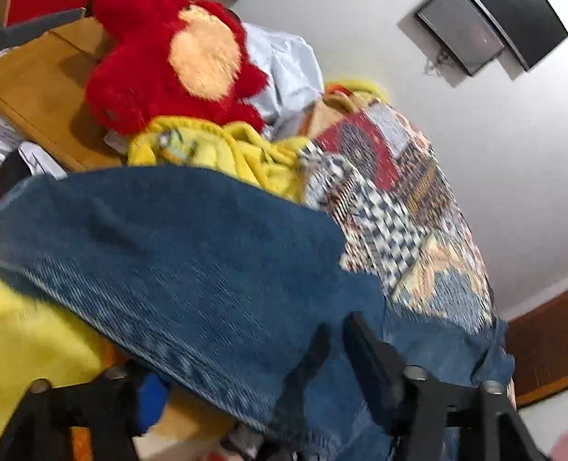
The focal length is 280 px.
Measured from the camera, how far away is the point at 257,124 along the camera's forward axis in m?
0.414

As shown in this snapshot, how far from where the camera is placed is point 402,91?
4.020 feet

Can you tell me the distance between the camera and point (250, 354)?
0.106 meters

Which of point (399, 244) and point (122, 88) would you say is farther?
point (399, 244)

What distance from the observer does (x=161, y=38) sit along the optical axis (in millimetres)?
237

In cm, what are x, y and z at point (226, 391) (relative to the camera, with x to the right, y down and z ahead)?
(-2.0, 5.8, 8.8)

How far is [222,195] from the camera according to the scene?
6.12 inches

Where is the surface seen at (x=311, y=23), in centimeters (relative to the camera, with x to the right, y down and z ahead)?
(15.4, -102.6, 112.8)

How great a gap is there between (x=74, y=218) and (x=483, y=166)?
1.759 meters

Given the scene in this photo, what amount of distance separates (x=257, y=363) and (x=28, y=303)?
104 millimetres

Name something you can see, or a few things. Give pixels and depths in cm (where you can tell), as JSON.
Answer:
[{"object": "wooden board", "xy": [34, 85]}, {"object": "red plush toy", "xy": [172, 57], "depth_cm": 24.7}, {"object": "TV", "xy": [510, 7]}]

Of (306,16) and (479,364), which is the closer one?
(479,364)

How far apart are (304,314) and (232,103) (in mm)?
306

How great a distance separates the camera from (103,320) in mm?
83

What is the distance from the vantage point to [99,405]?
0.055 metres

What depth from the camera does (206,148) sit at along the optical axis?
23.0 cm

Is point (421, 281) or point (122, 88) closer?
point (122, 88)

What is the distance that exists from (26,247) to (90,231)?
3.3cm
